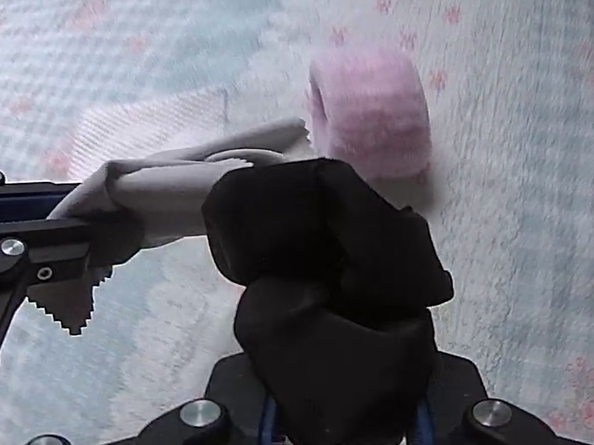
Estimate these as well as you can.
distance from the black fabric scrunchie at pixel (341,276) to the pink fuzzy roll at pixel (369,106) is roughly 0.14 m
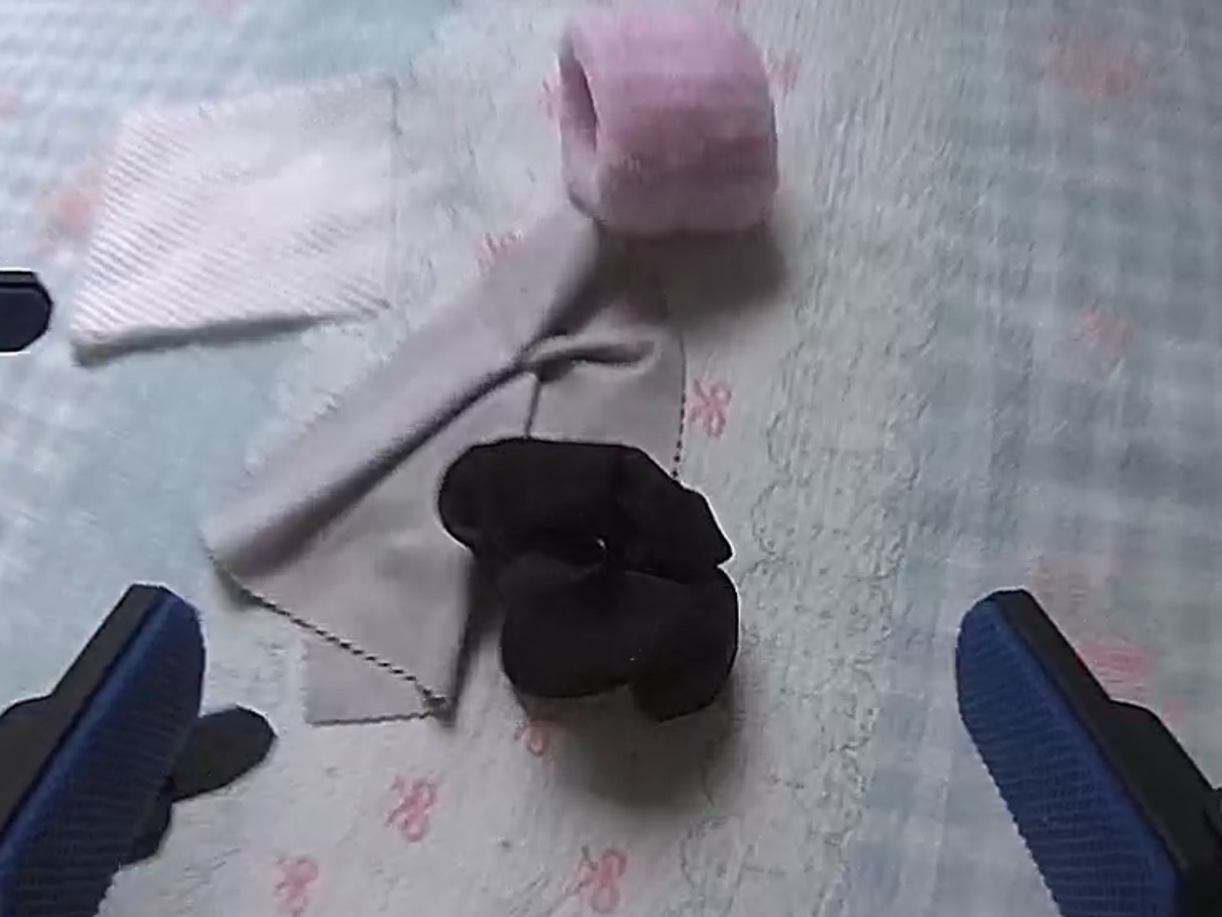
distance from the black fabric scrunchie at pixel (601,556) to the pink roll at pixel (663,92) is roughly 0.12 m
